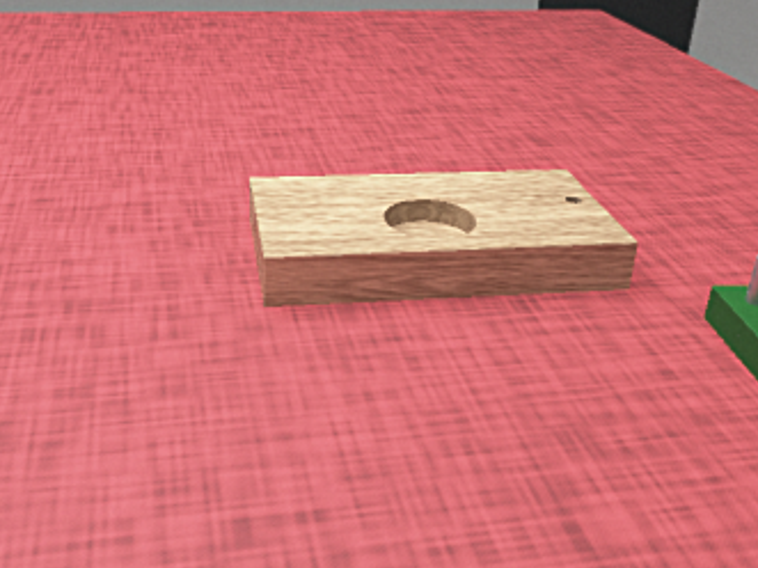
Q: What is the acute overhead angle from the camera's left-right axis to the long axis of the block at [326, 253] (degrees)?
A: 11 deg
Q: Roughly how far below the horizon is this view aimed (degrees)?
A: 29 deg
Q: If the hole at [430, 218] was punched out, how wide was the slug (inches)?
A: 1.9 inches
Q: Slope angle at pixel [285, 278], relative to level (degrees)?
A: 90 deg
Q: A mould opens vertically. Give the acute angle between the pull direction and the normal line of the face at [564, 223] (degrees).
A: 0 deg
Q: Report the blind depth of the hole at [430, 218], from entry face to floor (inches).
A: 0.5 inches
